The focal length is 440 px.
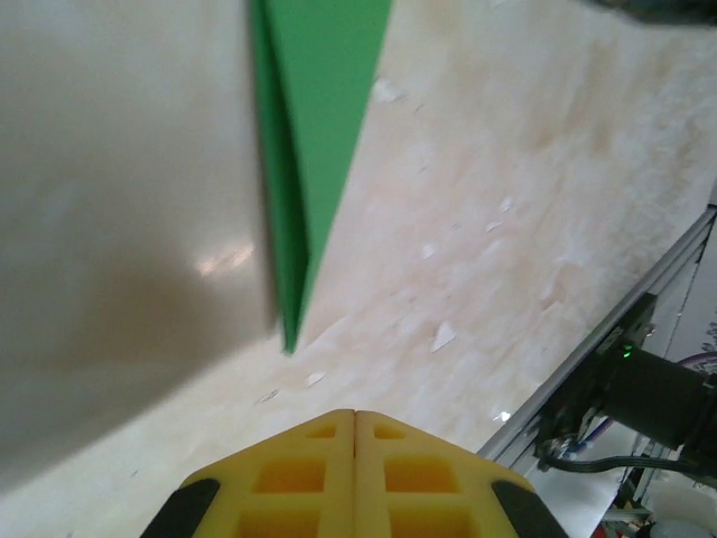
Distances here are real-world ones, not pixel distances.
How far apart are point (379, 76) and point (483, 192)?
0.067 m

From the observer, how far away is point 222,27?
0.261 ft

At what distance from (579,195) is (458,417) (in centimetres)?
12.5

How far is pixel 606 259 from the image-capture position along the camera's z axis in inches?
11.31

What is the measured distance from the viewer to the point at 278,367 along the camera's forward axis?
118mm

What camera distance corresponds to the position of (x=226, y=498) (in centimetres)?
6.0

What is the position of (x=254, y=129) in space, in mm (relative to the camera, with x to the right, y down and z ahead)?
(-20, -29, 91)

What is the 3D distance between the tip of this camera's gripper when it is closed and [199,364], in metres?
0.038

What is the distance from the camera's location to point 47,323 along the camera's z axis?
0.076 meters

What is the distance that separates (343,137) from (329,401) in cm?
8.0

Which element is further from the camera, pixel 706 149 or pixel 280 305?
pixel 706 149

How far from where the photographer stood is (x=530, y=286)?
0.216 metres

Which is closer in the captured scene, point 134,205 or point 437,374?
point 134,205

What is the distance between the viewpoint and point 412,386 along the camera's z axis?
0.555 feet

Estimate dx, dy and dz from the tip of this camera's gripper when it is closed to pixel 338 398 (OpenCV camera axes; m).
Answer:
(-0.005, 0.006, 0.047)

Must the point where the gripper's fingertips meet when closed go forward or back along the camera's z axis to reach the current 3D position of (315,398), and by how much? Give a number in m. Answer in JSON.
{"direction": "forward", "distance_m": 0.039}

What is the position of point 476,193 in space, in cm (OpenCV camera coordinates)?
(4.4, -2.8, 15.5)

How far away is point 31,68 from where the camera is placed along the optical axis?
0.209ft

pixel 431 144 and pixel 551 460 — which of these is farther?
pixel 551 460

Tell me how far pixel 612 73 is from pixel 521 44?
0.085 metres

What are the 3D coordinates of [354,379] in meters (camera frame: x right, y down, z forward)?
(0.001, 0.034, 0.143)

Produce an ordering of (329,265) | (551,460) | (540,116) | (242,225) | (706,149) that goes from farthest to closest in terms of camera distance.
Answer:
(706,149) > (551,460) > (540,116) > (329,265) > (242,225)

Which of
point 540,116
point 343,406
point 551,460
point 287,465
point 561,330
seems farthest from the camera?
point 551,460

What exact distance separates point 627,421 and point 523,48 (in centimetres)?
31.2

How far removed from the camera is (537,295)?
8.87 inches

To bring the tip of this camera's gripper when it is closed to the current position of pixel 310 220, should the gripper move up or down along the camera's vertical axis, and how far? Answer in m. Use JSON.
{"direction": "up", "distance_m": 0.047}
